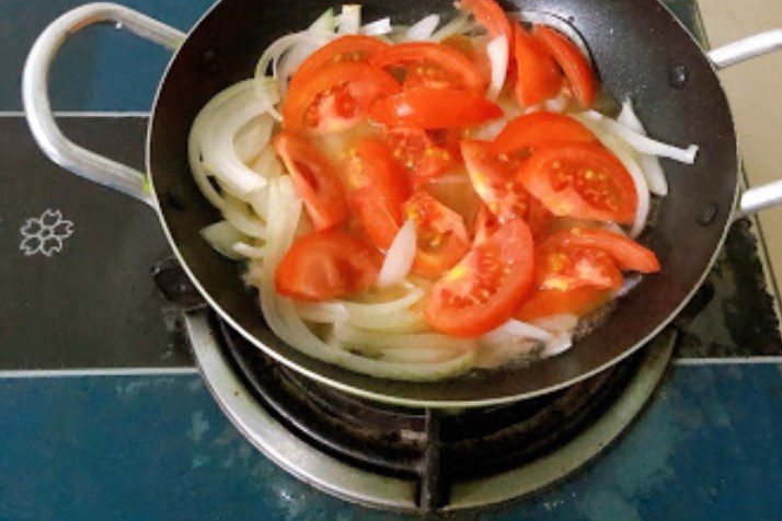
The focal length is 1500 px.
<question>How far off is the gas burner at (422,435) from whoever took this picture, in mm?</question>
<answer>~623 millimetres.</answer>
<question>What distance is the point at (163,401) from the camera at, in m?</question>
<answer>~0.635 metres.</answer>
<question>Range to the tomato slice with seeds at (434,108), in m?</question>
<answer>~0.665 metres.</answer>
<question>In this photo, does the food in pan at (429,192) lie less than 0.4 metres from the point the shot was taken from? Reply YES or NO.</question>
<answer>NO.</answer>
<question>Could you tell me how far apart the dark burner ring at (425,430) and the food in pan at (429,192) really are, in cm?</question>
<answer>~11.3 centimetres.</answer>
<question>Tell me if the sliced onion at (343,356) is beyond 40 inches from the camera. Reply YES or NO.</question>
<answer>NO.</answer>
